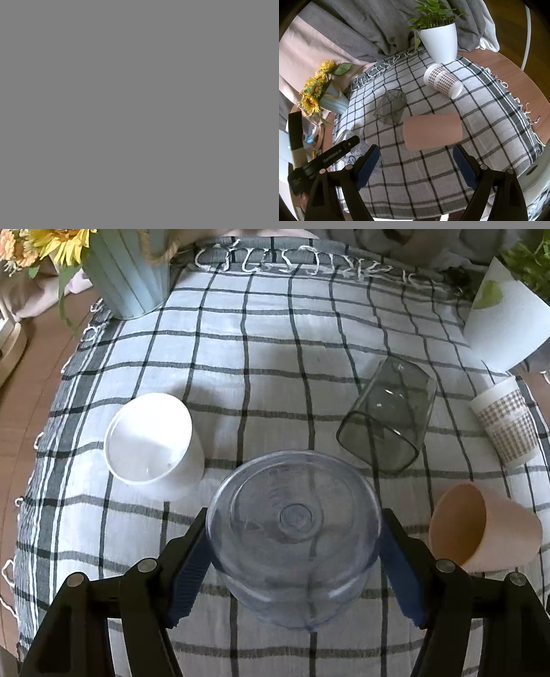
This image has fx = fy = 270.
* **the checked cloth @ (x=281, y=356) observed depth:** 0.29 m
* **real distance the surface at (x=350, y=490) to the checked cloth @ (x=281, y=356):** 0.22 m
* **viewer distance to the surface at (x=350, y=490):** 0.10 m
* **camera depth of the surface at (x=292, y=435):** 0.24 m
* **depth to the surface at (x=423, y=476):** 0.23 m
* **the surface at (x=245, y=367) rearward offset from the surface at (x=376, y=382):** 0.07 m
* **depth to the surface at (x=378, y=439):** 0.25 m
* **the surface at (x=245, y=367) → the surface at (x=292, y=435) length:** 0.09 m
